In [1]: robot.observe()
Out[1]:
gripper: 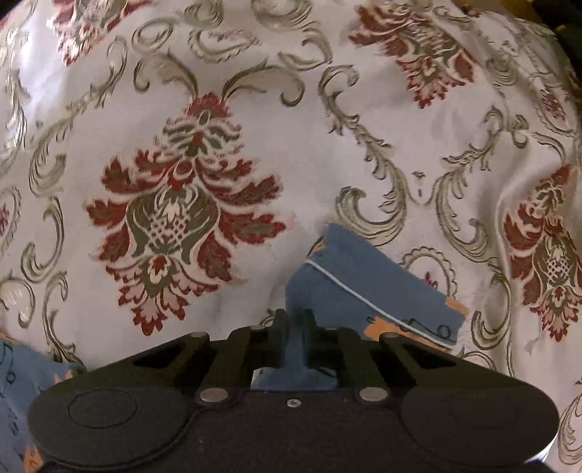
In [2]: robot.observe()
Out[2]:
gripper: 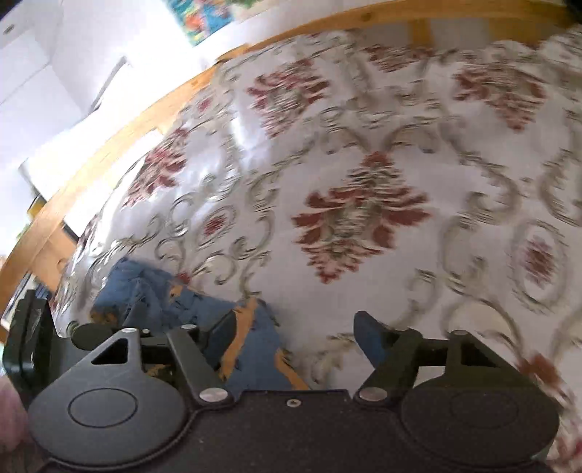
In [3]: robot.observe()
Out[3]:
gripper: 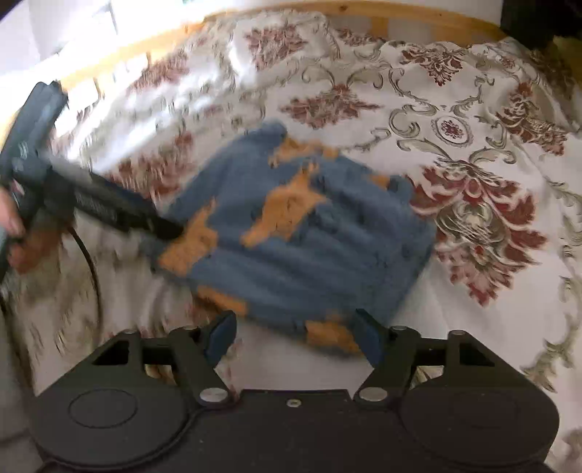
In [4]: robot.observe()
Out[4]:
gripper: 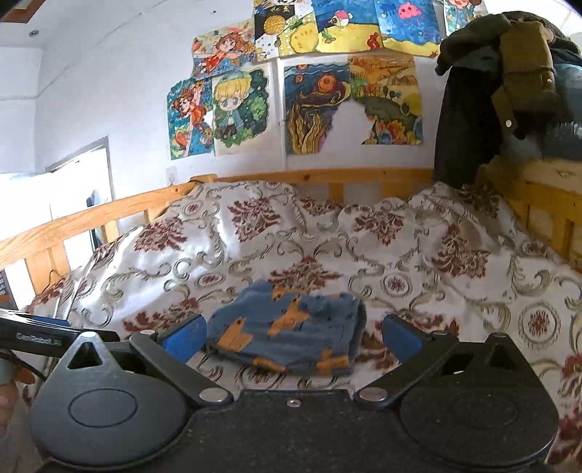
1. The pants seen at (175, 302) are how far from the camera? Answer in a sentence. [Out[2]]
The distance from the camera to the pants seen at (175, 302) is 30.6 centimeters.
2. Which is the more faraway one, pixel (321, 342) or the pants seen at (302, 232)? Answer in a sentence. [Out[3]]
Between the pants seen at (302, 232) and pixel (321, 342), the one that lies farther from the camera is the pants seen at (302, 232).
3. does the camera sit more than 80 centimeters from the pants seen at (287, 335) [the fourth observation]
No.
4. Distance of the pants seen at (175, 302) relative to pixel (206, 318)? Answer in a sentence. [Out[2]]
Between pixel (206, 318) and the pants seen at (175, 302), the distance is 6.4 centimeters.
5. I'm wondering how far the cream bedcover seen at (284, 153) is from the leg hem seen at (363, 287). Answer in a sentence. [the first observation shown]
In the real scene, the leg hem seen at (363, 287) and the cream bedcover seen at (284, 153) are separated by 11.9 centimeters, point to point.
